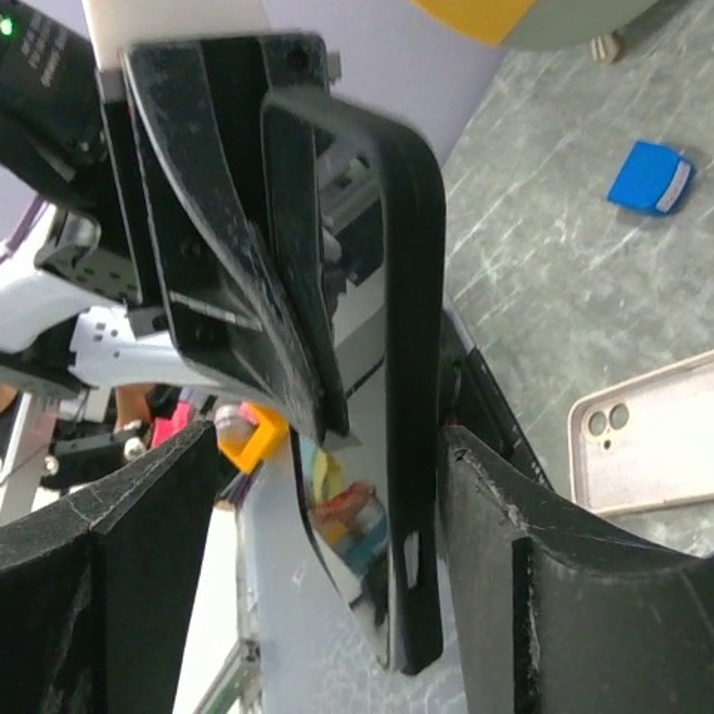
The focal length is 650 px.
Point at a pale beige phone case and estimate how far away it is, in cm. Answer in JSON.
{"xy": [707, 430], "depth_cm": 34.3}
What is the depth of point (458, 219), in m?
0.658
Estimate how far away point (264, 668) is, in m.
0.786
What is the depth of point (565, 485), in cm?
42.5
